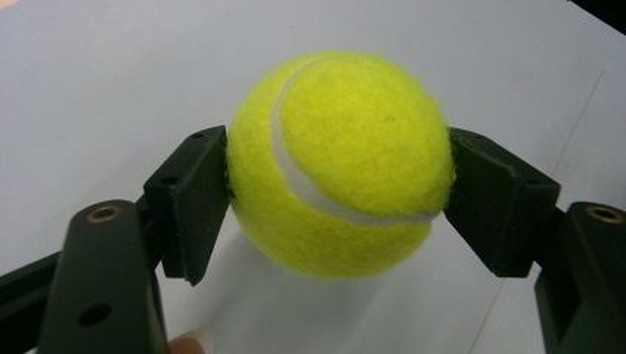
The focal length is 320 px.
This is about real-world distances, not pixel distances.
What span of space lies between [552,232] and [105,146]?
18.0 cm

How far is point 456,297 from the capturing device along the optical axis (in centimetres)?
15.7

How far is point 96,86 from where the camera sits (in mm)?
168

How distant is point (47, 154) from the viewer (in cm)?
14.9

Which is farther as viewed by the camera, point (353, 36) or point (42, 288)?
point (353, 36)

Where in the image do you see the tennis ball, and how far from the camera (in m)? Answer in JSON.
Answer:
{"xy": [340, 165], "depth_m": 0.082}

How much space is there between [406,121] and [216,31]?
15.7cm

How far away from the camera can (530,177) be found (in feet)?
0.25

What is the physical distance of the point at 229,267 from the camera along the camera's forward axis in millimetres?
143

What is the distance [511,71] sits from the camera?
0.760 feet

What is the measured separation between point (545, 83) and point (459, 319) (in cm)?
18.8

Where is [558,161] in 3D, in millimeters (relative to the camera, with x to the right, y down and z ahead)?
(159, -10, 205)

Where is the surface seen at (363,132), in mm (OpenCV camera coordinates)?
(13, -12, 84)

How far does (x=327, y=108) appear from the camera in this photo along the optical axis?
0.282 ft

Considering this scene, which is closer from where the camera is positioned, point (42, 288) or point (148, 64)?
point (42, 288)

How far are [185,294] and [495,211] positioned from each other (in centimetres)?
12.1

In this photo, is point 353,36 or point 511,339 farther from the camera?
point 353,36

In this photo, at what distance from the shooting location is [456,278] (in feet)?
0.53
